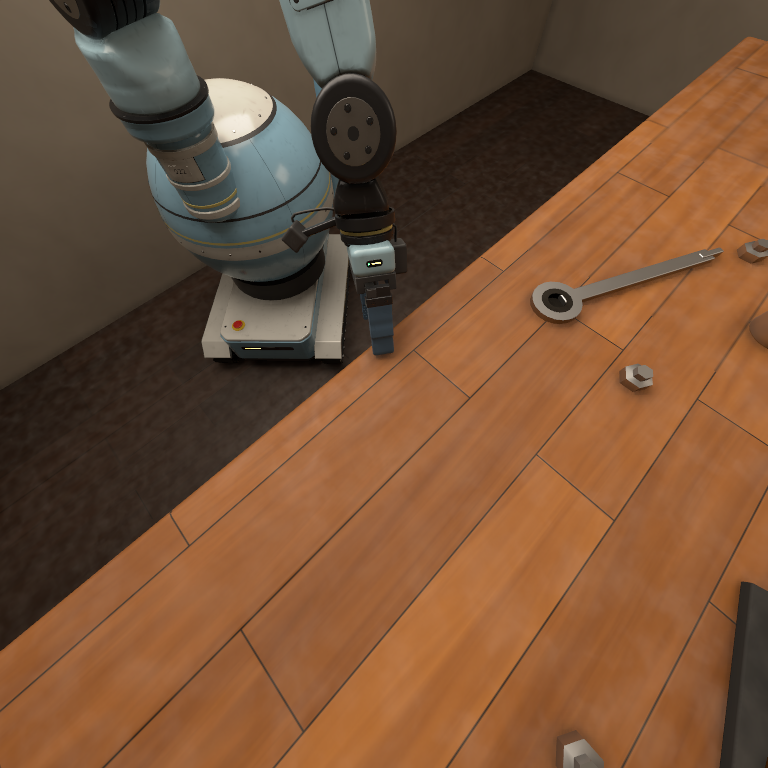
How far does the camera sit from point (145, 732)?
27.4cm

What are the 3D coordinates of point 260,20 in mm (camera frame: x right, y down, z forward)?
(-438, -1290, 1106)

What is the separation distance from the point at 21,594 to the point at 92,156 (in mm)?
1434

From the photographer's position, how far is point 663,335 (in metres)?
0.433

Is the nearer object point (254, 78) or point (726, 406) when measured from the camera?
point (726, 406)

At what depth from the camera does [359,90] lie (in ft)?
0.875

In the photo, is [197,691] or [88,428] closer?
[197,691]

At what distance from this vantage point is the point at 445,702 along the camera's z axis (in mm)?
278

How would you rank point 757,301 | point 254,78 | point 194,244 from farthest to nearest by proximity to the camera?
point 254,78 → point 194,244 → point 757,301

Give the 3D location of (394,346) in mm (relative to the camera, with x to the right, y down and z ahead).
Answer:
(15, -52, 434)

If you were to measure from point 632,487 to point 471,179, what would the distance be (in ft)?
6.428

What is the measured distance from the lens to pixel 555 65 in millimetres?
2212

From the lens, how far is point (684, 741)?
0.870 ft

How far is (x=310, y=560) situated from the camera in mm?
327

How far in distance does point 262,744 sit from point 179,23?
1696 mm

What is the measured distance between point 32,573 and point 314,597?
1337mm

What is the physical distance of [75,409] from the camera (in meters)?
1.247

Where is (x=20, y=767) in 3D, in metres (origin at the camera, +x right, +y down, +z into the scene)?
(-0.310, 0.327, 0.266)

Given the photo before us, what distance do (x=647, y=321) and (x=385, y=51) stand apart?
185.8 cm

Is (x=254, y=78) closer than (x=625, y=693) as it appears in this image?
No

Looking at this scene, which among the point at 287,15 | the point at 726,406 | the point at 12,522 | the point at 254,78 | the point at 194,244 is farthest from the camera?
the point at 254,78

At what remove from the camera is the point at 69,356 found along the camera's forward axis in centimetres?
135.1

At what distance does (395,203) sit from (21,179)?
1.456m
